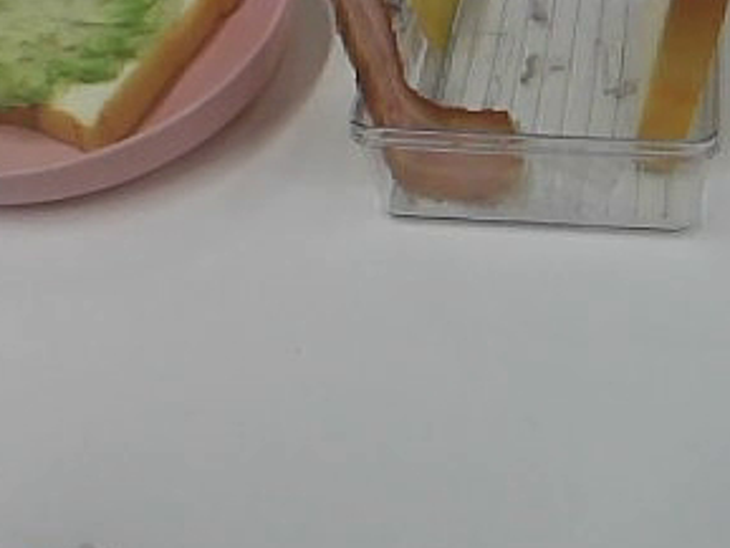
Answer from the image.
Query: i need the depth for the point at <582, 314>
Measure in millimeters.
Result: 448
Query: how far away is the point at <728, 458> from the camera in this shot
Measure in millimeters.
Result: 400
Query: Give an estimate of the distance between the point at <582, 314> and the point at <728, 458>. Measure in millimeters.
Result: 77
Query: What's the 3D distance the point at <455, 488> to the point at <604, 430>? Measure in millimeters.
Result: 54
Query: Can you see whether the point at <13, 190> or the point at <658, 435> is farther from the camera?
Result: point at <13, 190>
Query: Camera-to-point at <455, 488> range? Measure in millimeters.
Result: 408
